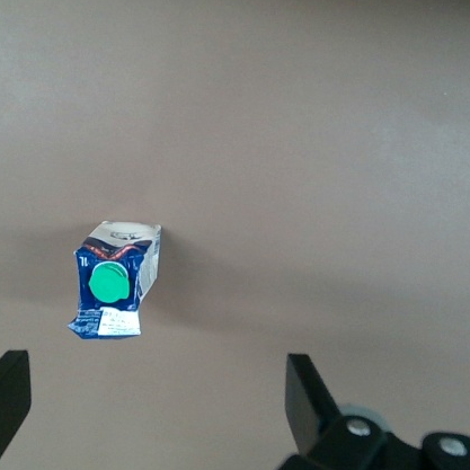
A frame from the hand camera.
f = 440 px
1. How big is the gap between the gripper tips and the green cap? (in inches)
8.3
